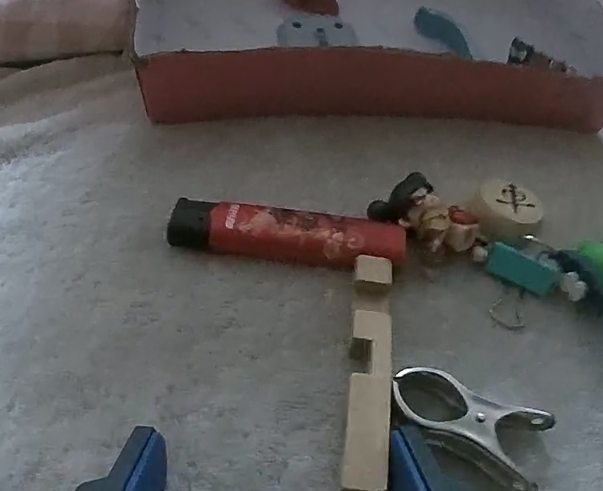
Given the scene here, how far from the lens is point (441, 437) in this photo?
11.9 cm

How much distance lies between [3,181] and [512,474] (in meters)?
0.23

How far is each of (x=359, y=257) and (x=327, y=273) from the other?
0.051 ft

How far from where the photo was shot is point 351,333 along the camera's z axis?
0.15m

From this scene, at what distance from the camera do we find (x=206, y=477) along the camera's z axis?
0.379 ft

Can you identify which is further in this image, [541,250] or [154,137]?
[154,137]

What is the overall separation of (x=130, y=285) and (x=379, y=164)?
0.12 metres

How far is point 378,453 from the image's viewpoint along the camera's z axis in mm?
111

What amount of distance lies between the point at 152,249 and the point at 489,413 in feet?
0.41

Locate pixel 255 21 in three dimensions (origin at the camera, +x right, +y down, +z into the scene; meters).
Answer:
(-0.025, -0.132, 0.265)

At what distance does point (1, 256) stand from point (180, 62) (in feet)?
0.36

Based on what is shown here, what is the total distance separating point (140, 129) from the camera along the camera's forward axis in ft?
0.74

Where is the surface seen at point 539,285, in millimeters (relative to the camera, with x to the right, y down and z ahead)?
(88, 12, 165)

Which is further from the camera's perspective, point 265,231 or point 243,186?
point 243,186

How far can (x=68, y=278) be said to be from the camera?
159 millimetres

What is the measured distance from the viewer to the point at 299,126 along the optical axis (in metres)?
0.23

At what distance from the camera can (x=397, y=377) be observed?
0.425ft

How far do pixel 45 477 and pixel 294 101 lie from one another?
0.625ft

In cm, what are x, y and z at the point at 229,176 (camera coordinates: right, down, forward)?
(-3.0, -2.9, 20.3)

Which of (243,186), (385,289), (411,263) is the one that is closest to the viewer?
(385,289)

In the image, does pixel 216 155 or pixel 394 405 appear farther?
pixel 216 155

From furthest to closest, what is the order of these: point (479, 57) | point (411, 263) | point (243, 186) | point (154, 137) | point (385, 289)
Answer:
point (479, 57)
point (154, 137)
point (243, 186)
point (411, 263)
point (385, 289)

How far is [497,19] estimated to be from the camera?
29.9cm
